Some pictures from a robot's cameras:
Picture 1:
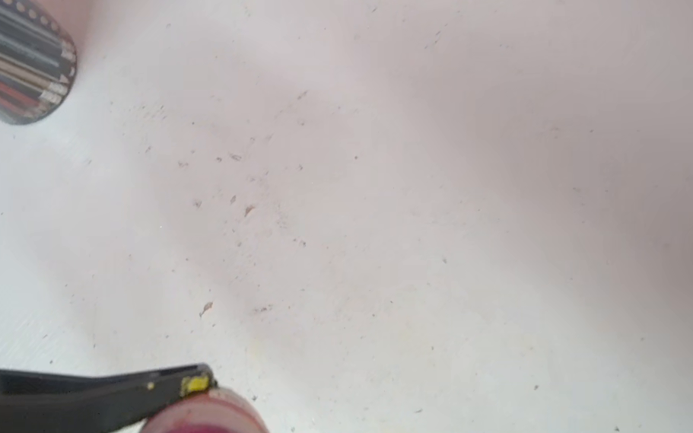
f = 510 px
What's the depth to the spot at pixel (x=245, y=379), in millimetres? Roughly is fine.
304 millimeters
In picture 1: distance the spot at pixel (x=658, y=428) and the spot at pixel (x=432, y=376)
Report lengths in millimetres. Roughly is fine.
100 millimeters
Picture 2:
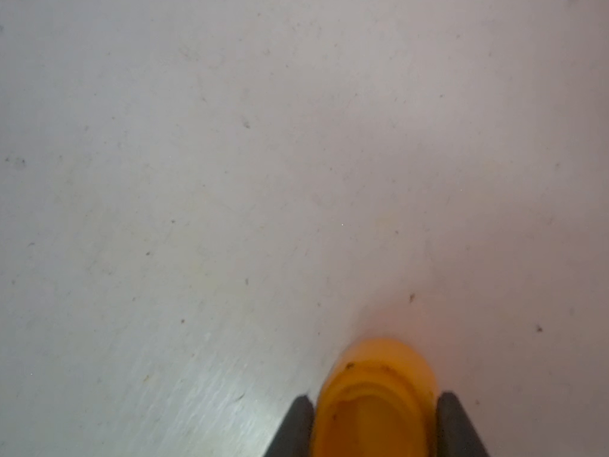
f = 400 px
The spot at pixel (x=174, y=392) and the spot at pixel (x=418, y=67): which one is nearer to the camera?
The spot at pixel (x=418, y=67)
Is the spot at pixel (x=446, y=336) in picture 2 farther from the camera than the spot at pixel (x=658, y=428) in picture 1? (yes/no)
No
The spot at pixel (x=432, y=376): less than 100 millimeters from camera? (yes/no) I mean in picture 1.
No
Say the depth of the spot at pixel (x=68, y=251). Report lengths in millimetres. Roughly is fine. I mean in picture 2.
144 millimeters
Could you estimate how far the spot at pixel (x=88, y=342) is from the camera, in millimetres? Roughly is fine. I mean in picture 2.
142 millimeters
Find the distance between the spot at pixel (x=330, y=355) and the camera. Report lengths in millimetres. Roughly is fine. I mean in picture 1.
306 millimeters
